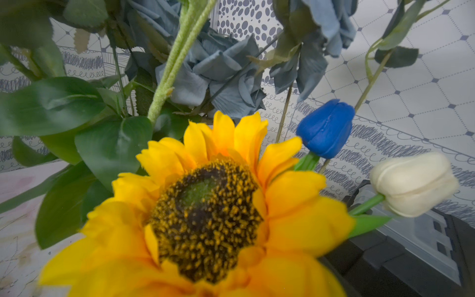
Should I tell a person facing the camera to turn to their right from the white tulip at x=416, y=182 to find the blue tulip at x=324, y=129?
Yes.
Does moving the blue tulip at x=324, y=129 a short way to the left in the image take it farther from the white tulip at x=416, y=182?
Yes.
